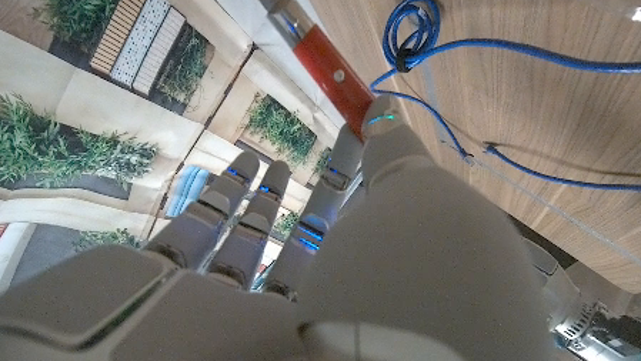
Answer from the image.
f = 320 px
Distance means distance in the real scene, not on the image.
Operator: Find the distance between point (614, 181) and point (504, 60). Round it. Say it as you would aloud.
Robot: twenty-two centimetres
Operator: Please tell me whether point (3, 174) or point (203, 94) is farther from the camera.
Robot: point (203, 94)
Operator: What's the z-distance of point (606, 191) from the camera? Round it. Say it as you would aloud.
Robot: forty-four centimetres
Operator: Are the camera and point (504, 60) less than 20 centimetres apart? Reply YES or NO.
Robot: NO
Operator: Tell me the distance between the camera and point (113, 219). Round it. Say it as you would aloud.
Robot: sixty-two centimetres
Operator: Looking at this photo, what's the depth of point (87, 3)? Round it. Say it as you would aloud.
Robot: forty-three centimetres
